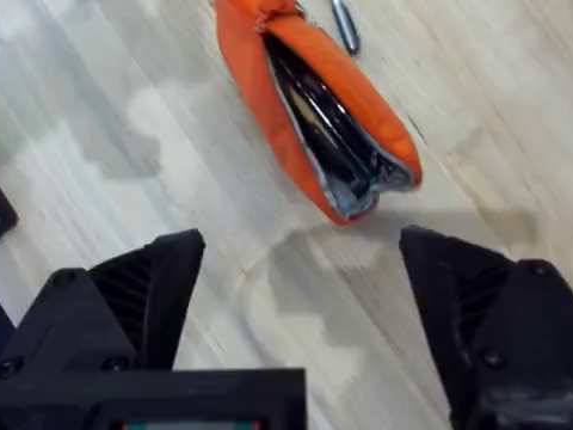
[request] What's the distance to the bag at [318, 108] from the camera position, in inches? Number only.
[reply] 14.6
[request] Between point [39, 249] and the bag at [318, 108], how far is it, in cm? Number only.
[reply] 32.2
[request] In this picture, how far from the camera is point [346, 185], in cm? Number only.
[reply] 37.4
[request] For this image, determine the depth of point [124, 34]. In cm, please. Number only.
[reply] 43.8
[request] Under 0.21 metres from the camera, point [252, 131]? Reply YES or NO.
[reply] NO
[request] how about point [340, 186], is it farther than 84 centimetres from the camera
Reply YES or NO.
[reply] NO
